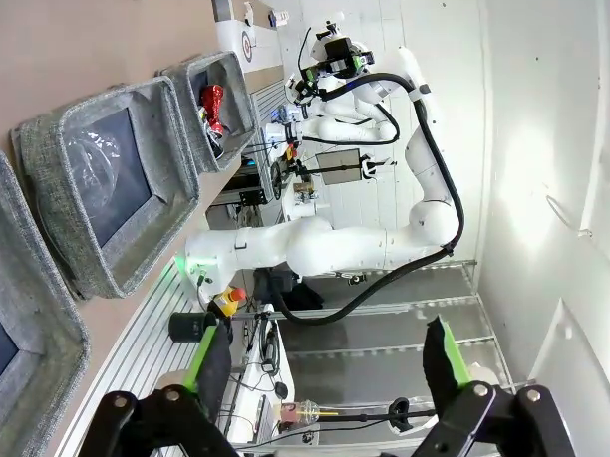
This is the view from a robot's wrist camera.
The point at column 525, row 171 farther than the point at column 122, row 295 by? (in m) Format: JSON
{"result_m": 2.47}
Which is farther out, the point at column 572, row 268 or the point at column 526, row 346? Format: JSON
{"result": "point at column 526, row 346"}
Which one is deeper in the image, the point at column 478, row 313 or the point at column 531, row 241? Format: JSON
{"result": "point at column 478, row 313"}
So how far away from us is the point at column 21, row 54 in this picture? (in m) Format: JSON
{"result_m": 0.28}
How far is the point at column 526, row 346 to the point at column 531, row 241? (in m) Format: JSON
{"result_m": 1.01}
The point at column 478, row 313 and the point at column 122, row 295: distance? (in m) Format: JSON
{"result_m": 4.15}
